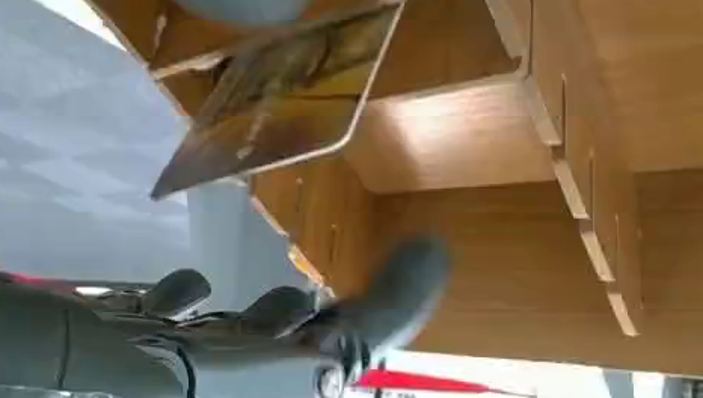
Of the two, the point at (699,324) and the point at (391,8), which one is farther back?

The point at (699,324)

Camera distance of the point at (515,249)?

23.8 cm

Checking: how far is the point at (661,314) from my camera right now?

20.7 cm

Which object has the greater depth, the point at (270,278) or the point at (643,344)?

The point at (270,278)

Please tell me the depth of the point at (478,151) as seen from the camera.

24.0 cm

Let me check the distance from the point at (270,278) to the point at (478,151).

101.1 cm

